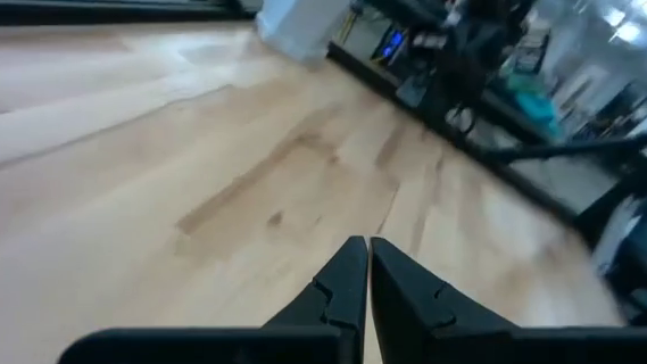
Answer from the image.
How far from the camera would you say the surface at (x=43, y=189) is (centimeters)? I'd estimate 18.9 centimeters.
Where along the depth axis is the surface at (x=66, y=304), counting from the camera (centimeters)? Its depth is about 15.8 centimeters.
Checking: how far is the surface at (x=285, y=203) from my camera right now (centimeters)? 26.3 centimeters or so.
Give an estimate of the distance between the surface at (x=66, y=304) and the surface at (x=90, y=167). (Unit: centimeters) That's roughly 8.3 centimeters.
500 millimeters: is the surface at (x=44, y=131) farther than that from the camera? No.
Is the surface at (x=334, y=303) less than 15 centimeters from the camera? Yes.
